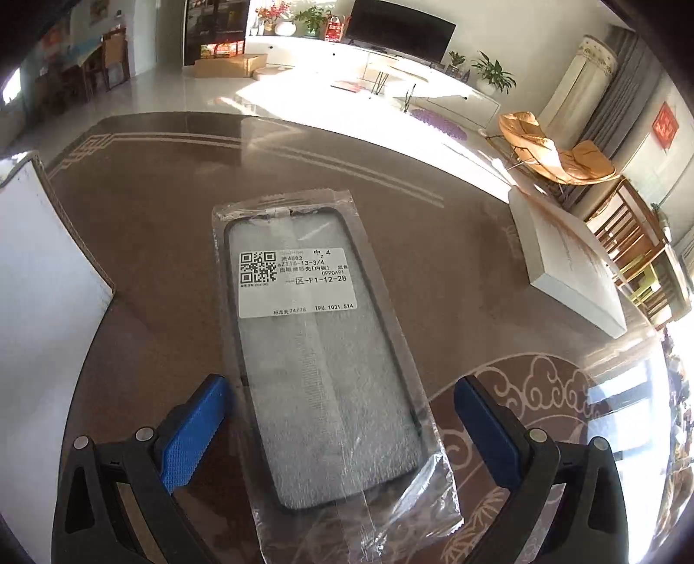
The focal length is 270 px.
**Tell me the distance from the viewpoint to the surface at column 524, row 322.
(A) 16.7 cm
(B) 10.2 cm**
A

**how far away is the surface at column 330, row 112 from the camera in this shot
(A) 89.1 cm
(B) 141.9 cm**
B

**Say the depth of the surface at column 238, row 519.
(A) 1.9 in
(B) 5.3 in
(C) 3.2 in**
C

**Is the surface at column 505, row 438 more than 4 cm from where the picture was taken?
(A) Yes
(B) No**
A

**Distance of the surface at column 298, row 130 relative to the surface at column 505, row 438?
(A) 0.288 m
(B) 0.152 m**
A

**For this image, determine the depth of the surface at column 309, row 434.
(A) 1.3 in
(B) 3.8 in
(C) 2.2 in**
B

